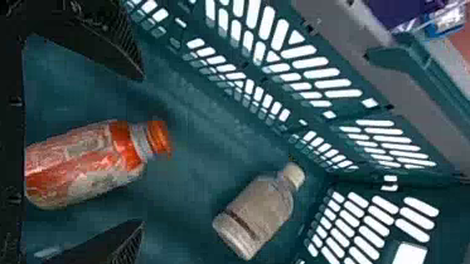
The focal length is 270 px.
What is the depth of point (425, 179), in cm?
28.2
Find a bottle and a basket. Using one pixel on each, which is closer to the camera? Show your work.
Bottle: pixel (87, 161), depth ≈ 24.2 cm
Basket: pixel (410, 187), depth ≈ 30.4 cm
Comparison: 24.2 < 30.4
Answer: bottle
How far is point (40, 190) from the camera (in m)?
0.24
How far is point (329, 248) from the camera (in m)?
0.34
